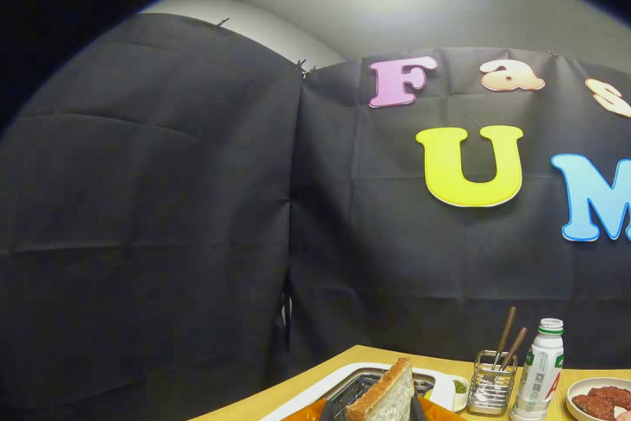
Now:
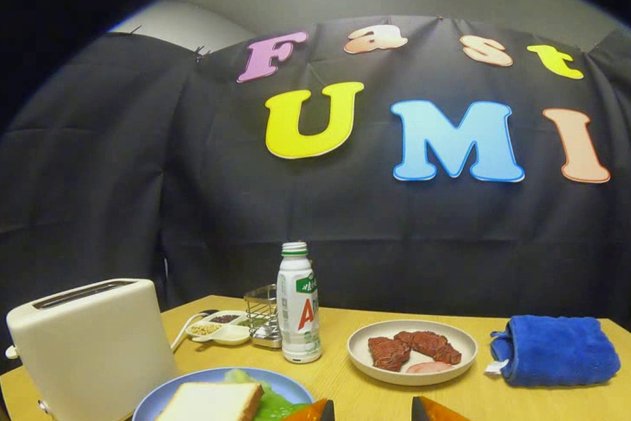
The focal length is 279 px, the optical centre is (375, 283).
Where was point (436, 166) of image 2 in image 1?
[599, 227]
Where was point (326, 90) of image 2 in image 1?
[483, 131]
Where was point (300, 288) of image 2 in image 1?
[557, 364]
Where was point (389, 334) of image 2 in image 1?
[584, 391]
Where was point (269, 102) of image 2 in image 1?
[419, 136]
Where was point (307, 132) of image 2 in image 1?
[473, 178]
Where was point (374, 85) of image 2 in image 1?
[528, 131]
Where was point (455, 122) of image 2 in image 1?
[609, 181]
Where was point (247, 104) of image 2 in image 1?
[390, 135]
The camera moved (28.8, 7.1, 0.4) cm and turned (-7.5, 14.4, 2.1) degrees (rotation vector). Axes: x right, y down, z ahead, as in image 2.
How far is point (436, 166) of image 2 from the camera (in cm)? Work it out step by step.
Match in image 1: (599, 227)
Lens distortion: too large to triangulate
Estimated depth ≈ 65.2 cm
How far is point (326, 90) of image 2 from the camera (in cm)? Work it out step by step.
Match in image 1: (483, 131)
Lens distortion: too large to triangulate
Estimated depth ≈ 64.4 cm
